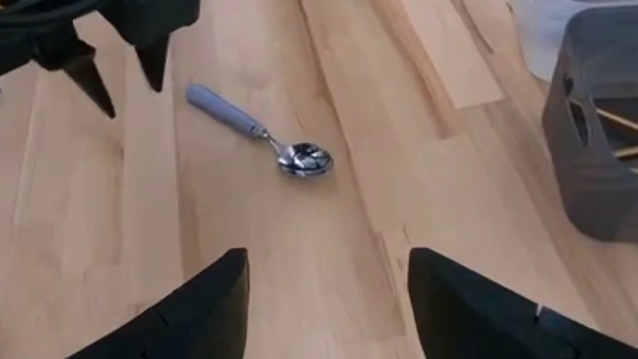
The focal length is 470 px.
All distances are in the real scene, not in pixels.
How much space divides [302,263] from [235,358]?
24.2 cm

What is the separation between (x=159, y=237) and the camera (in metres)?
0.349

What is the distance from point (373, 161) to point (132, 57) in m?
0.269

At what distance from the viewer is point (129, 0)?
0.234 metres

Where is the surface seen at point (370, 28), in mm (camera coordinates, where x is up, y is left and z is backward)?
(143, -48, -454)

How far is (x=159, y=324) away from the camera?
66mm

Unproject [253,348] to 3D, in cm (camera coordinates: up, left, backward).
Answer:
(-10.7, 4.2, -29.9)

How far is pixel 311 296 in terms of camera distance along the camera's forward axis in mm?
316

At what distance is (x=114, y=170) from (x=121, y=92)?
9.1cm

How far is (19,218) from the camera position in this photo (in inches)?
14.50

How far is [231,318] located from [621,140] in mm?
367

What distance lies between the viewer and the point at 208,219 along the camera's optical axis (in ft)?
1.162

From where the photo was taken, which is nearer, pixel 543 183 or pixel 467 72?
pixel 543 183

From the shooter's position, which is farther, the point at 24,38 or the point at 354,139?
the point at 354,139

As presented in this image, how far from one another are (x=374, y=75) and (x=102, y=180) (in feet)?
0.814

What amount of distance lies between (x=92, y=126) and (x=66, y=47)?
0.163 m

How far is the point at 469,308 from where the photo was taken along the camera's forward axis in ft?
0.261

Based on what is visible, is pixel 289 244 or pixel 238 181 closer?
pixel 289 244

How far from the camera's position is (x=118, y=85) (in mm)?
443

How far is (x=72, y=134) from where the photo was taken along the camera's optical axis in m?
0.413

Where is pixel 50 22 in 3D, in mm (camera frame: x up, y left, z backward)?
(80, 137, -234)

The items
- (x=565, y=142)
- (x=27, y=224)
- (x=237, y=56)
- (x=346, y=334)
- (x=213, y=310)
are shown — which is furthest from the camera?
(x=237, y=56)

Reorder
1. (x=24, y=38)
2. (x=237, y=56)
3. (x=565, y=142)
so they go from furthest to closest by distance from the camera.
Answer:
1. (x=237, y=56)
2. (x=565, y=142)
3. (x=24, y=38)
